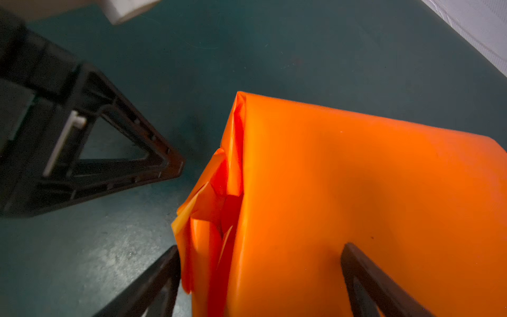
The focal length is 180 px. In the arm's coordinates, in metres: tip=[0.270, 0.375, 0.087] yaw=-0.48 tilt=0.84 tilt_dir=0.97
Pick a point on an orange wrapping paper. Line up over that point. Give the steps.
Orange wrapping paper: pixel (398, 187)
Going straight down, the gripper lands at: (256, 257)
Gap right in the image ≈ 0.104 m
Gap up in the image ≈ 0.041 m
Image right, in the arm's axes = (cos(yaw), sin(yaw)) = (cos(-0.48), sin(-0.48)) = (0.887, -0.462)
Image up, in the arm's axes = (-sin(yaw), cos(yaw)) = (0.462, 0.887)
Move = gap right · image right + gap up · image up = 0.104 · (0.887, -0.462) + 0.041 · (0.462, 0.887) = (0.111, -0.012) m
Goal = tip + move = (0.270, 0.375) + (0.111, -0.012) = (0.381, 0.363) m
Length of the move = √(0.111² + (-0.012)²) = 0.112 m
Lined up before the move (within 0.02 m)? 0.112 ≥ 0.02, so no
